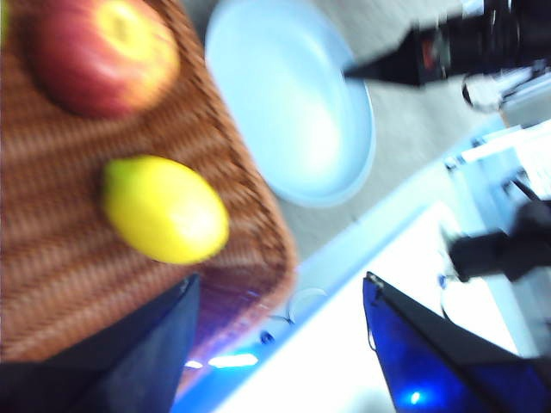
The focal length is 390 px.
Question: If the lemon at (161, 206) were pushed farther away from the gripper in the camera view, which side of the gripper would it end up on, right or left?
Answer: Left

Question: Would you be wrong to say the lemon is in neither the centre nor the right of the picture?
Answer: No

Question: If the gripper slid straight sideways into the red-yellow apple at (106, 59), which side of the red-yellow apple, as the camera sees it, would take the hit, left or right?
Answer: Right

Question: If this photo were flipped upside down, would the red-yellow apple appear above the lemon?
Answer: No

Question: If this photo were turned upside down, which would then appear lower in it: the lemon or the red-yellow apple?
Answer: The red-yellow apple

